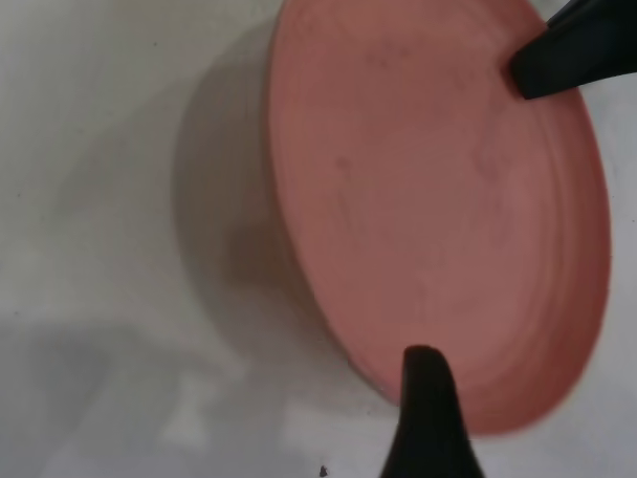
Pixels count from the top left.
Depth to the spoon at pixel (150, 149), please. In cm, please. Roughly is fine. I'd need a view that shows the spoon, and this one doesn't.
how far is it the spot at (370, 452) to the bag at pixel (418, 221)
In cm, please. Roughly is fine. I'd need a view that shows the bag, and this one doesn't.
Give the pixel coordinates of the table. (94, 197)
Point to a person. This photo doesn't show any person.
